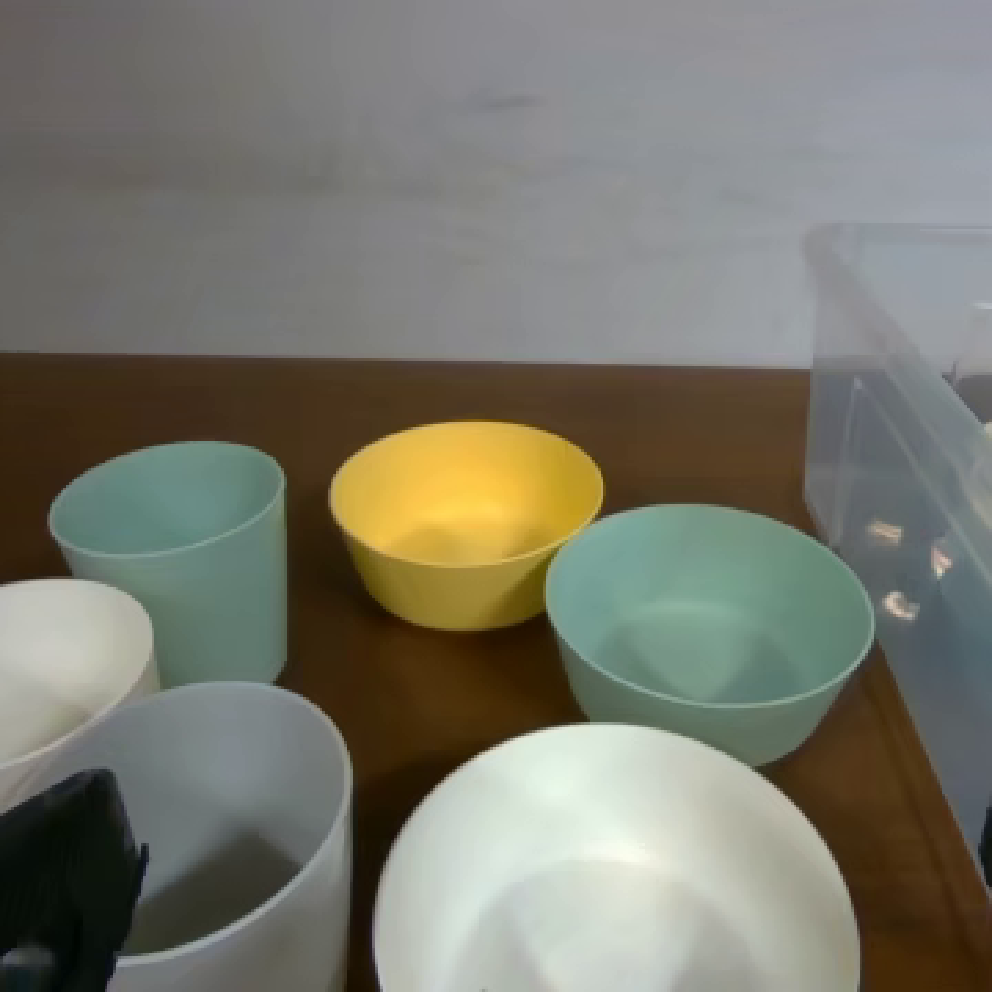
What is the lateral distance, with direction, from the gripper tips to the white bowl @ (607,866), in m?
0.012 m right

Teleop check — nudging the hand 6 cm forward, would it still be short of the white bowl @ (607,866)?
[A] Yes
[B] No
[A]

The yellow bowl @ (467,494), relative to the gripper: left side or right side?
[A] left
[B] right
[A]

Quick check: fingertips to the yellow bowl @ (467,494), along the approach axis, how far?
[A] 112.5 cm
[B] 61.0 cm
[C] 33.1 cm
[C]

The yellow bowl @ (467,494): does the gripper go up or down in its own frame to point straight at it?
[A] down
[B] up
[A]

